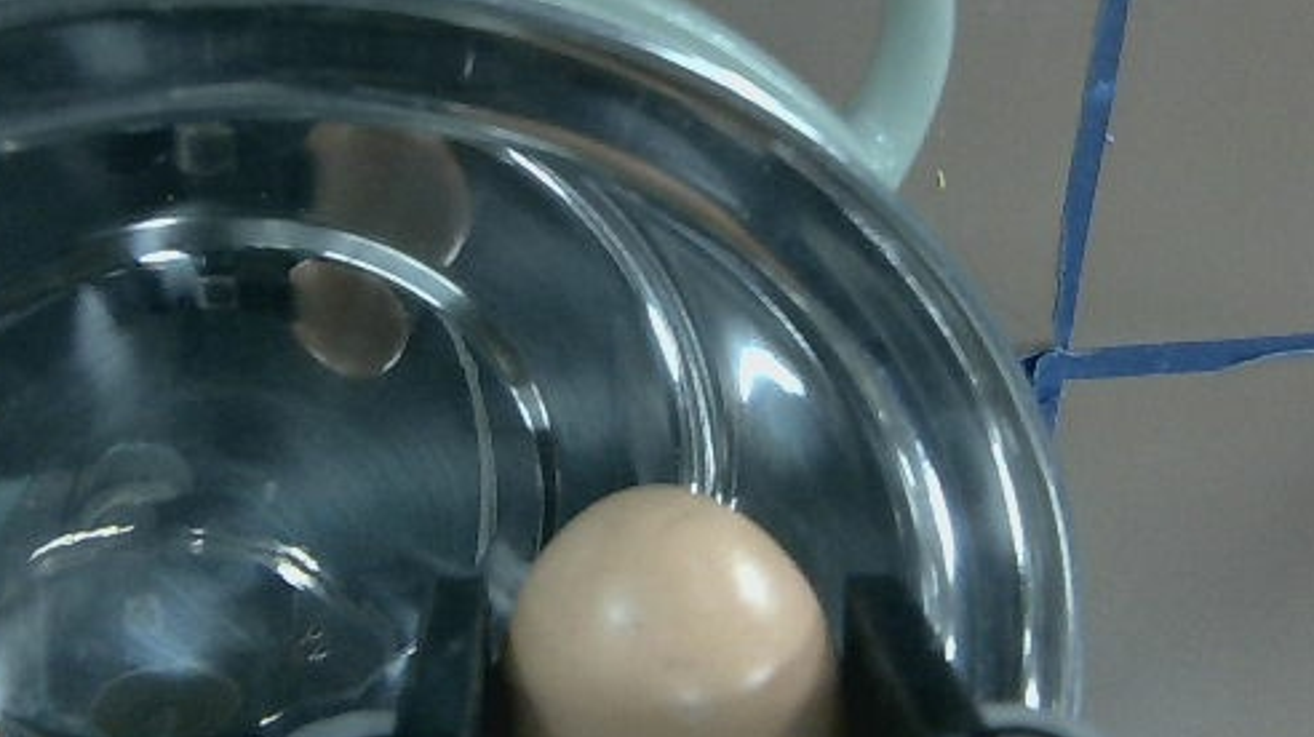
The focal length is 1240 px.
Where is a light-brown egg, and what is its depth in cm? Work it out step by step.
Position in the image: (669, 642)
Edge pixels: (503, 667), (834, 667)
Size in the image = 834 - 503 = 331 px
True size ≈ 3.8 cm
Depth = focal length × true size / size in the image = 1240 × 3.8 / 331 = 14.2 cm
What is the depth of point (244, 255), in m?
0.210
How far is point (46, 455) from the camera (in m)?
0.214
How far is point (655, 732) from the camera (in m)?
0.132
